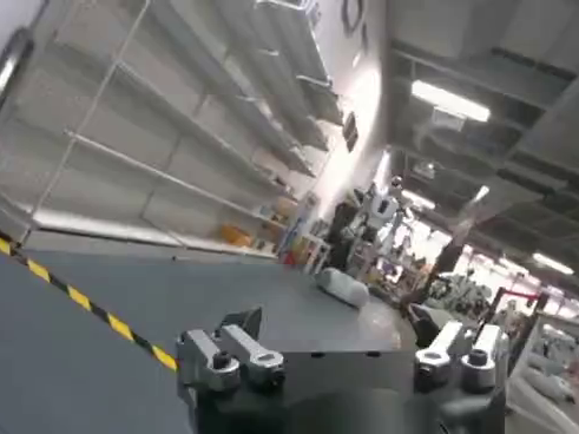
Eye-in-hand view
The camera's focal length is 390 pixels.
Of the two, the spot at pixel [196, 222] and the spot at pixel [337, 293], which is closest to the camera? spot at pixel [196, 222]
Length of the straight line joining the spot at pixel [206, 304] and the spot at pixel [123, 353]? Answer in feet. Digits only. 2.7
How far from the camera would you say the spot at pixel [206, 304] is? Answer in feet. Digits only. 6.1
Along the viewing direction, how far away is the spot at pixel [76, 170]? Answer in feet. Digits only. 5.9
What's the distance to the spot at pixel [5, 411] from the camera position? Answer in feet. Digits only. 2.2
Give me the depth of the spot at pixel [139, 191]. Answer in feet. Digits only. 7.4
